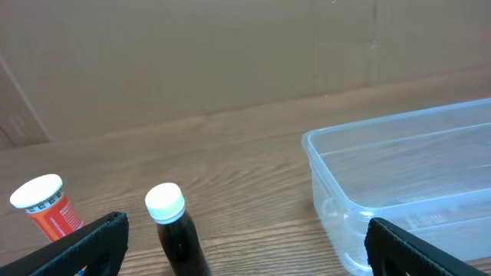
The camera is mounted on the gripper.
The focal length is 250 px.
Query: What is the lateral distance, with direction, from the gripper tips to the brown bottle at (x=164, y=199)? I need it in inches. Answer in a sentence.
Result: To line the gripper up with the brown bottle at (x=164, y=199), it needs to move 2.6 inches left.
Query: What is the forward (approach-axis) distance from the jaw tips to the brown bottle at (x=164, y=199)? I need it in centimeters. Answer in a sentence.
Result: The fingertips would draw even with the brown bottle at (x=164, y=199) after a forward move of 8.9 centimeters.
